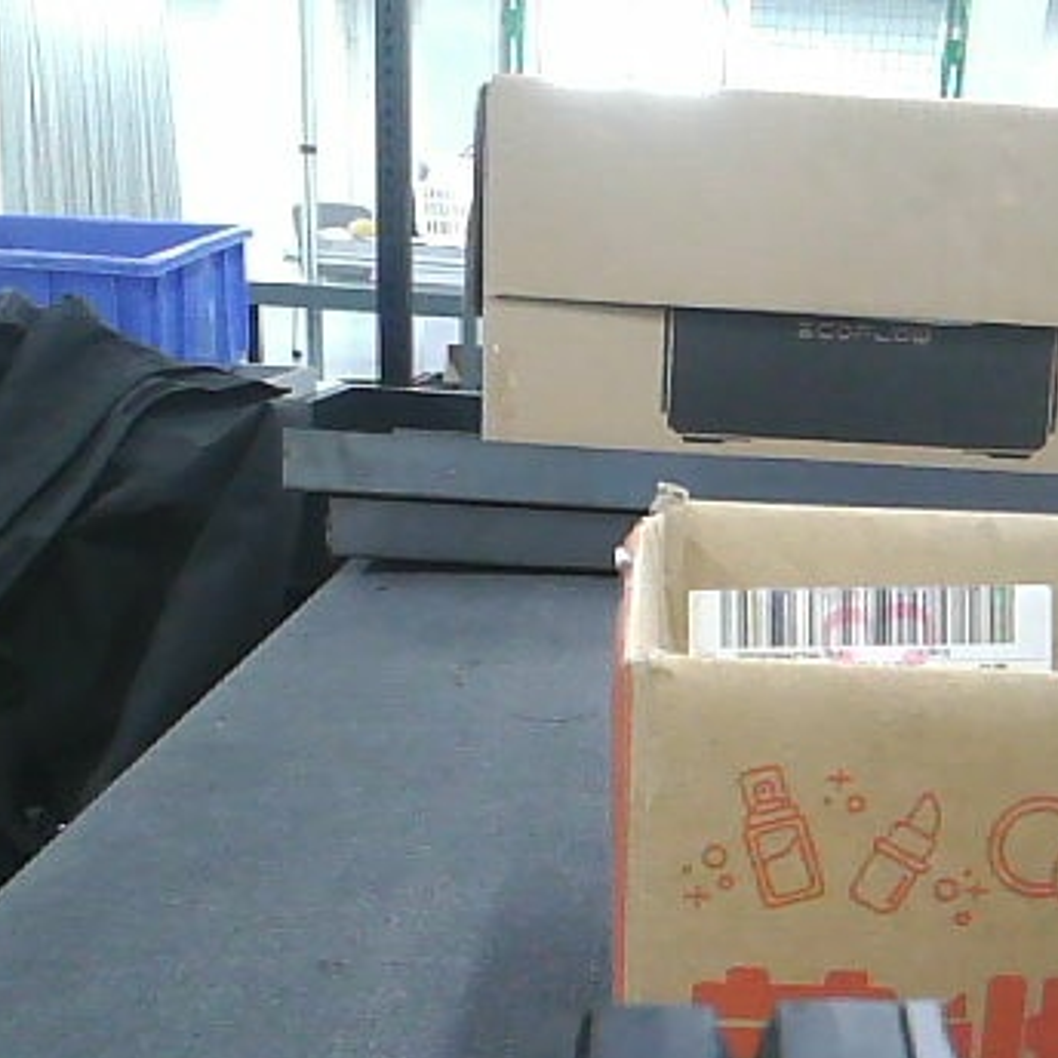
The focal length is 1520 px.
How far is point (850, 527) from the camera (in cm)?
39.9
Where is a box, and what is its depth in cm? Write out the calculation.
Position in the image: (767, 275)
Edges: (851, 461), (870, 98)
Apparent size = sqrt((870 - 851)^2 + (461 - 98)^2) = 363 px
Real size ≈ 21.2 cm
Depth = focal length * real size / apparent size = 1520 * 21.2 / 363 = 88.8 cm
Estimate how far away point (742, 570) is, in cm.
39.8
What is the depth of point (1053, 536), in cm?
40.1
